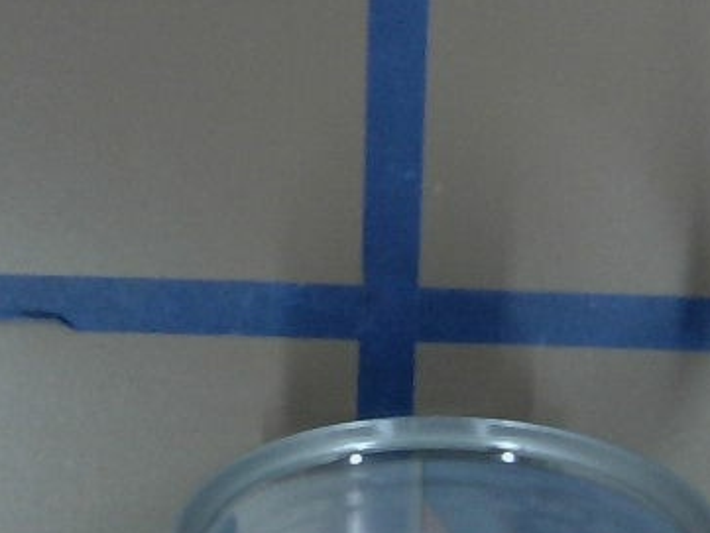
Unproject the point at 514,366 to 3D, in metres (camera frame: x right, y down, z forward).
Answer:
(0.029, 0.018, 0.167)

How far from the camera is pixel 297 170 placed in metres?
0.16

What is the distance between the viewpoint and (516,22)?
15.3cm

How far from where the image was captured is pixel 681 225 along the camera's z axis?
161mm

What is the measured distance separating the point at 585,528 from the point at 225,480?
6.3 centimetres

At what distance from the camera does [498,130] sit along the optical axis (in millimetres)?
157

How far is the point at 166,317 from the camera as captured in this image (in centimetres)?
16.4

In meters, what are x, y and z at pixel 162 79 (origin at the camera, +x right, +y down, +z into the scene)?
(-0.033, -0.032, 0.155)

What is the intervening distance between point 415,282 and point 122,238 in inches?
2.06

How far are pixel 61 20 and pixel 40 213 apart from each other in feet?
0.11

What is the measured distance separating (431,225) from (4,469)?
0.09 meters

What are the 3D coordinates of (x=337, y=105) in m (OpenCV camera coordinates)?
(-0.003, -0.028, 0.156)

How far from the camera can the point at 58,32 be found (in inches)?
6.03

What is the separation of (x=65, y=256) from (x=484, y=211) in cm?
7.4

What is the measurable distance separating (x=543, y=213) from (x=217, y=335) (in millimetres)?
62

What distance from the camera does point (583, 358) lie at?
0.547ft

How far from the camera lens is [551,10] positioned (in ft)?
0.50

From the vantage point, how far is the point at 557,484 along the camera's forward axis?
16.3cm
